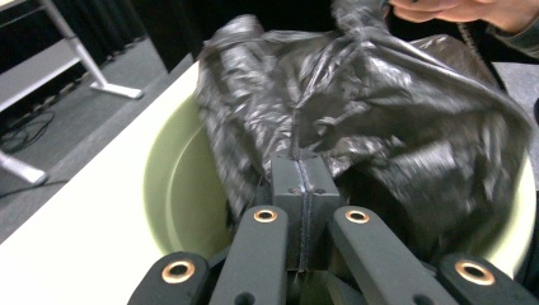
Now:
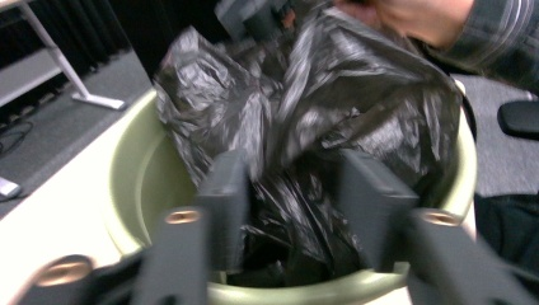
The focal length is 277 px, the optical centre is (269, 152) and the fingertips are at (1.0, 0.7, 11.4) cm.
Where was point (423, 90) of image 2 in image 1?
[484, 115]
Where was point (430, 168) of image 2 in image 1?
[480, 205]
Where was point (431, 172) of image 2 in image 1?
[481, 210]
